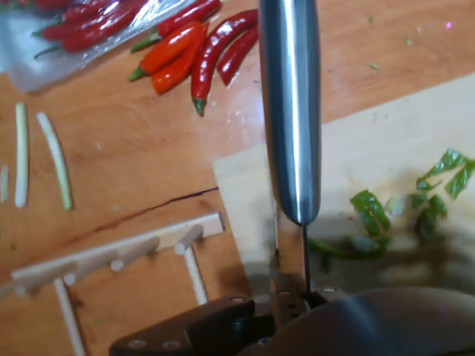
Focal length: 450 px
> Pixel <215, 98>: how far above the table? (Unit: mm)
roughly 0mm
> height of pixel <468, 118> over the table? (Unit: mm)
roughly 16mm
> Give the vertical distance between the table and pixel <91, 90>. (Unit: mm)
roughly 0mm
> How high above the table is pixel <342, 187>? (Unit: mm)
roughly 18mm
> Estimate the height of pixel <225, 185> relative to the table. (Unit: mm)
roughly 16mm
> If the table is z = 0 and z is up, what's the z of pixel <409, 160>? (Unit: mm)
roughly 17mm
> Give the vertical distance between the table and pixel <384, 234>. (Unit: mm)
roughly 19mm
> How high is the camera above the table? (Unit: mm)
roughly 424mm
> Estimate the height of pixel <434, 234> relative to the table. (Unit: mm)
roughly 17mm
